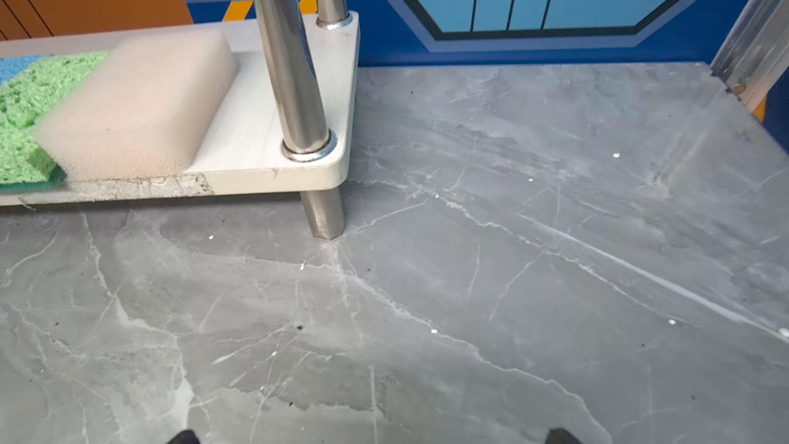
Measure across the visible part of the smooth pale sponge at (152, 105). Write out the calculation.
Real span ≈ 11.8 cm
Edges: (77, 180), (223, 36)
Span in the image = sqrt((223 - 77)^2 + (180 - 36)^2) = 205 px
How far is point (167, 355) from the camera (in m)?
0.196
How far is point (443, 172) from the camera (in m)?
0.269
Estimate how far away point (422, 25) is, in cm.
38.0
